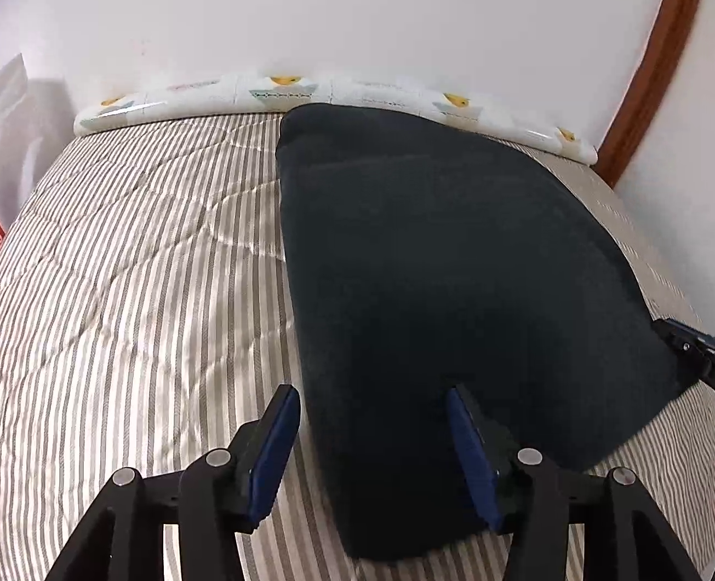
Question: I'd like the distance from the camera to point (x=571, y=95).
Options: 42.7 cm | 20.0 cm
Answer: 42.7 cm

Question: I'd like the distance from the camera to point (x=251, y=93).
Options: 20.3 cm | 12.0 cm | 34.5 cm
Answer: 34.5 cm

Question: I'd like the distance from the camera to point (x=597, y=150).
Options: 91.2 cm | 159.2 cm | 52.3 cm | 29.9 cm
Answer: 52.3 cm

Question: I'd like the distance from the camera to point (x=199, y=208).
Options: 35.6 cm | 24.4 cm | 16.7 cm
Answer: 24.4 cm

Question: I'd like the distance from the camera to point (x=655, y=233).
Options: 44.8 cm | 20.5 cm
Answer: 44.8 cm

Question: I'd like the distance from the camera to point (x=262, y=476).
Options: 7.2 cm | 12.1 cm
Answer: 7.2 cm

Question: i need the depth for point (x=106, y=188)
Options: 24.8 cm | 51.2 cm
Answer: 24.8 cm

